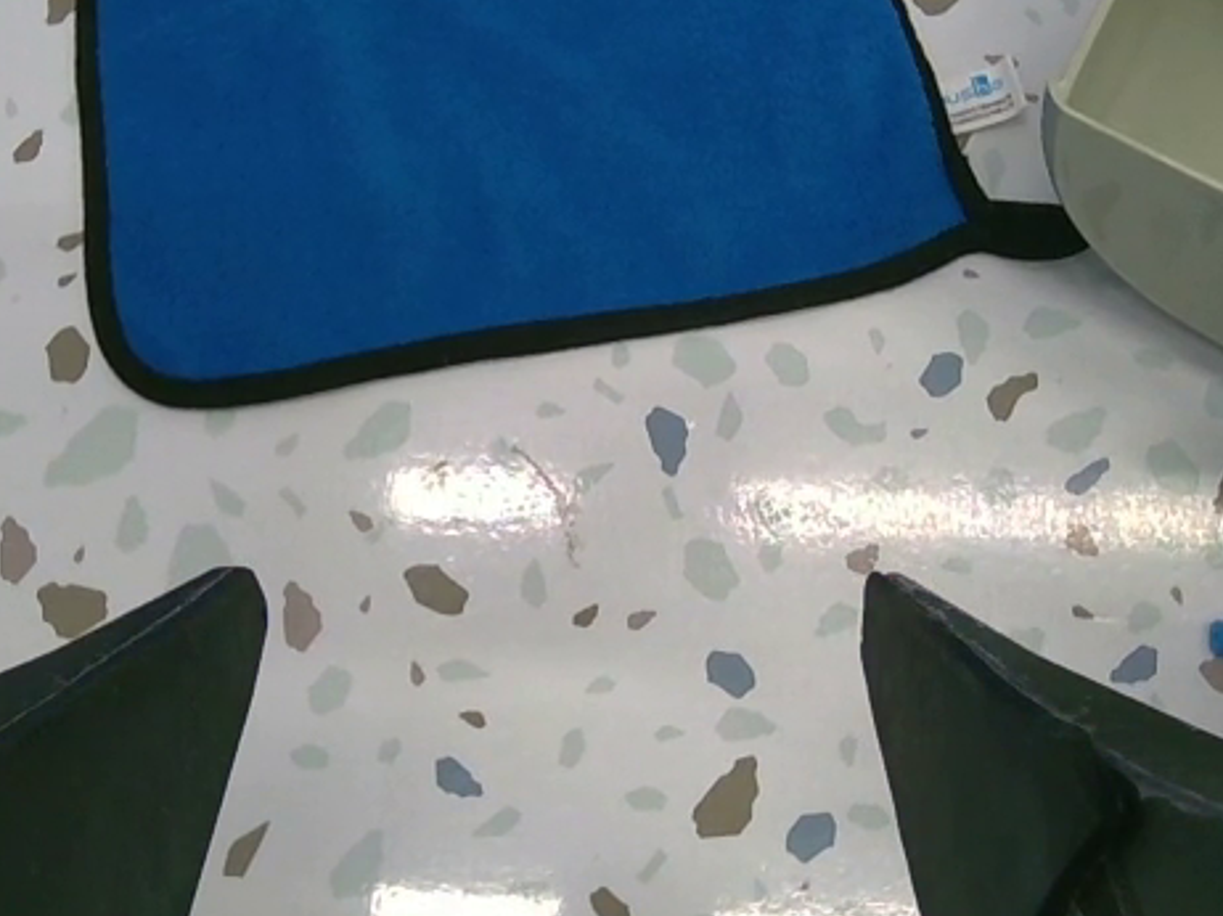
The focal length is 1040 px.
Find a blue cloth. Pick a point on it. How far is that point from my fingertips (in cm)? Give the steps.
Where the fingertips would meet: pixel (558, 589), depth ≈ 14.8 cm
Blue cloth: pixel (496, 41), depth ≈ 34.8 cm
Forward = object depth − fingertip depth = 34.8 − 14.8 = 20.0 cm
Right of the fingertips ≈ -3.2 cm
Down from the fingertips ≈ -15.2 cm
Straight-line distance = √(forward² + right² + down²) = √(20.0² + (-3.2)² + (-15.2)²) = 25.3 cm
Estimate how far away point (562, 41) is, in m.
0.347
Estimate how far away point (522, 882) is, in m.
0.299
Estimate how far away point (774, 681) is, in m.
0.308
